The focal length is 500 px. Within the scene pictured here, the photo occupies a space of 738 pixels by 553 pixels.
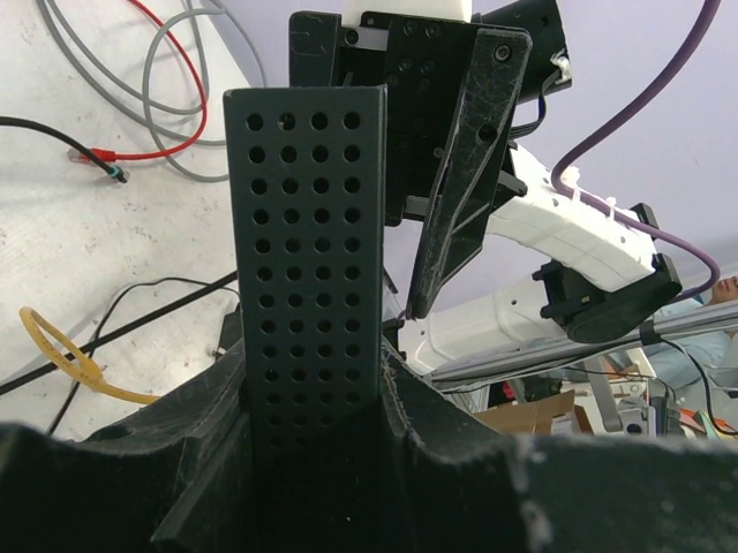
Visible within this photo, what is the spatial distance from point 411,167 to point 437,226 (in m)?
0.058

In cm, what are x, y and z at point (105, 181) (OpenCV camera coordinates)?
(-28.0, -10.1, 51.2)

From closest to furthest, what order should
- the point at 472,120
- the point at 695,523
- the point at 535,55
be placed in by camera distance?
1. the point at 695,523
2. the point at 472,120
3. the point at 535,55

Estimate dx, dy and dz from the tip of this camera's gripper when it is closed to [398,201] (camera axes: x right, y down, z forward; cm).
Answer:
(3.0, -5.8, 11.3)

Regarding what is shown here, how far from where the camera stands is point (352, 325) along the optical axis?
0.089m

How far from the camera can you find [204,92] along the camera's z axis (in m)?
0.663

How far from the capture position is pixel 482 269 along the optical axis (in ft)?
3.005

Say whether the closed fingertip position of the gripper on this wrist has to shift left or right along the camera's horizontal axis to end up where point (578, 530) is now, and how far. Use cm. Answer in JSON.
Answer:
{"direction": "right", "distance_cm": 2.7}

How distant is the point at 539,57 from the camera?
282mm

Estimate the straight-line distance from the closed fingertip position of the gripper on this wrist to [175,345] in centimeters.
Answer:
42.6

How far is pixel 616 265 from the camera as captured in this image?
17.67 inches

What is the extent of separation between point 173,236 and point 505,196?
1.260 ft

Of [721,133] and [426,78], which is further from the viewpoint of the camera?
[721,133]

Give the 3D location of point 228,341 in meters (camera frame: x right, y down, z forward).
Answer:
(-0.163, 0.076, 0.568)

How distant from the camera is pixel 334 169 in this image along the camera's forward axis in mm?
79

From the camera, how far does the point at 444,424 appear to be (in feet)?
0.256

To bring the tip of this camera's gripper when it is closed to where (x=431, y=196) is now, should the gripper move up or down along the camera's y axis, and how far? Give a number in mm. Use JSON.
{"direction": "up", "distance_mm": 53}

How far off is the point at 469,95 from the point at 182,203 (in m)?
0.470

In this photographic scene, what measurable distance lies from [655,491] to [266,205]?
6.4 centimetres

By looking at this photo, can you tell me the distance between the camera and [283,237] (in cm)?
8.2

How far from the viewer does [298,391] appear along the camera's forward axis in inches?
3.71

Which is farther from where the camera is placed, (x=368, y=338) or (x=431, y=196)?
(x=431, y=196)

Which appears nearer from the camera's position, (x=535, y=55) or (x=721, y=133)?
(x=535, y=55)

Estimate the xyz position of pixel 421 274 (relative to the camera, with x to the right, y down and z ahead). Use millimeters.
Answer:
(21, -1, 202)

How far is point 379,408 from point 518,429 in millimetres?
915

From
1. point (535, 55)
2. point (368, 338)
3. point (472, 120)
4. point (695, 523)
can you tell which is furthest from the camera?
point (535, 55)

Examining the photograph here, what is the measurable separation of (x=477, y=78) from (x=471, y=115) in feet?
0.050
